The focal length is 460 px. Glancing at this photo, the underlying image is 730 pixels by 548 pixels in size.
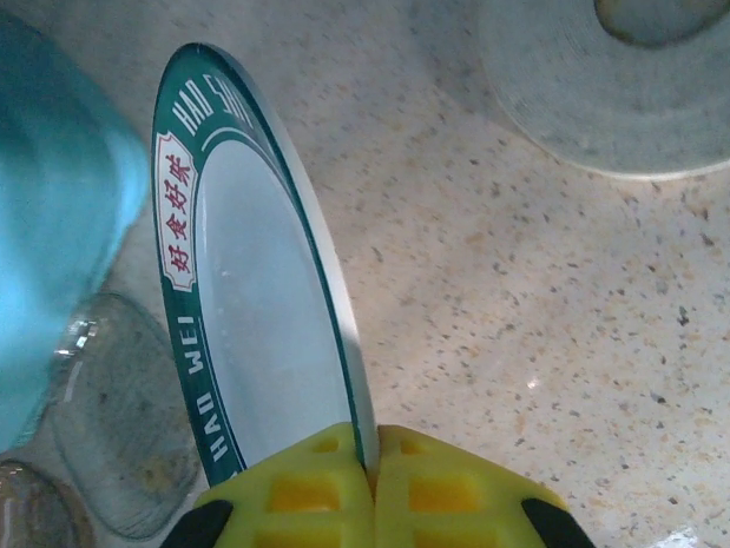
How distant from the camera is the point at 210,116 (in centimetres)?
13.8

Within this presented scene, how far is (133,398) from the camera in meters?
0.304

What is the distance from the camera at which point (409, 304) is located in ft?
0.668

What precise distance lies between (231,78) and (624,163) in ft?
0.421

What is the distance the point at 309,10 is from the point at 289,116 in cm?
5.1

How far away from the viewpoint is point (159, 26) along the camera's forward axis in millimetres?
278

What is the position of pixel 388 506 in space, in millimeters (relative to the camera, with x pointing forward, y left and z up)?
(61, -3, -31)

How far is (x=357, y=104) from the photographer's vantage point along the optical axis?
213mm

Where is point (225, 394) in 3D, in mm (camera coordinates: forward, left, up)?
(205, 62, -54)

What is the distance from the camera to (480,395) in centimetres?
18.9

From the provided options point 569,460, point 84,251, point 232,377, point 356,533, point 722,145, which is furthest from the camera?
point 84,251

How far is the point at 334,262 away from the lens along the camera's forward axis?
7.5cm

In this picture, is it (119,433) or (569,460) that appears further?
(119,433)

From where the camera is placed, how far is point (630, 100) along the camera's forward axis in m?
0.152

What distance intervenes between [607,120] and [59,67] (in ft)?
1.084

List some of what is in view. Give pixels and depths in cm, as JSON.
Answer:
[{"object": "countertop", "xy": [557, 297], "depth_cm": 17.3}, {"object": "green-rimmed white plate", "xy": [268, 332], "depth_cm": 16.9}]

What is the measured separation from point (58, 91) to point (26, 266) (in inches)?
4.22

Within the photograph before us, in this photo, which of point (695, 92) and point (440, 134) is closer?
point (695, 92)
